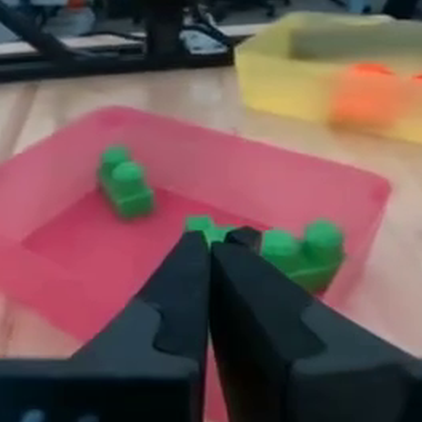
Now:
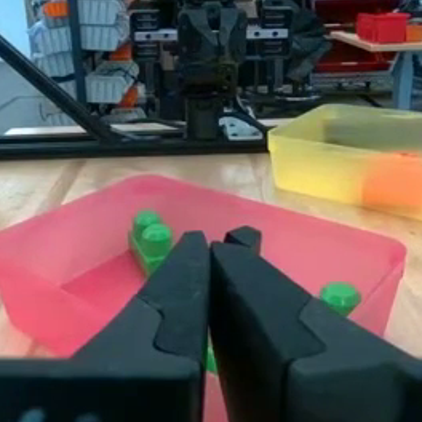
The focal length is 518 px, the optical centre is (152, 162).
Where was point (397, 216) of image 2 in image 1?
[367, 134]
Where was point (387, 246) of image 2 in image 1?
[370, 183]
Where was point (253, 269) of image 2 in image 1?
on the gripper
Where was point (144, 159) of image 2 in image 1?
[103, 78]
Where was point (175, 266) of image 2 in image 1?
on the gripper
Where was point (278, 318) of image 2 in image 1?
on the gripper
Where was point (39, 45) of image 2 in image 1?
out of view
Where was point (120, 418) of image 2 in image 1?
on the gripper
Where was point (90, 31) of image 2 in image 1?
out of view
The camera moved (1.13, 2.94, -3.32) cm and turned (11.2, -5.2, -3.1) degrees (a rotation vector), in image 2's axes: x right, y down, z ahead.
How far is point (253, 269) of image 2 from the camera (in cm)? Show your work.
Same point in image 1: it moves with the camera, so can't triangulate
Depth ≈ 8.4 cm
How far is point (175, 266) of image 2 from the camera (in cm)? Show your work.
Same point in image 1: it moves with the camera, so can't triangulate
Depth ≈ 8.6 cm
